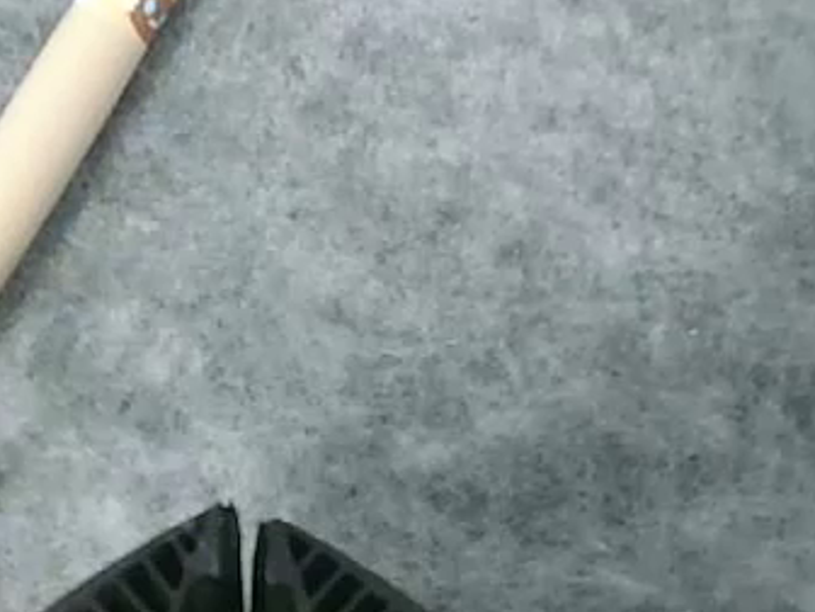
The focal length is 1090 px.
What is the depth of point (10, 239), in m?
0.15
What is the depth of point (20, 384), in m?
0.16
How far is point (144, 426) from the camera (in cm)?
15.5
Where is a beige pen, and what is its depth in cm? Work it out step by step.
Location: (13, 149)
Opposite edges: (10, 101), (88, 150)
Size in the image = √((88 − 10)² + (150 − 101)²) = 92 px
Actual size ≈ 1.2 cm
Depth = focal length × actual size / size in the image = 1090 × 1.2 / 92 = 14.2 cm
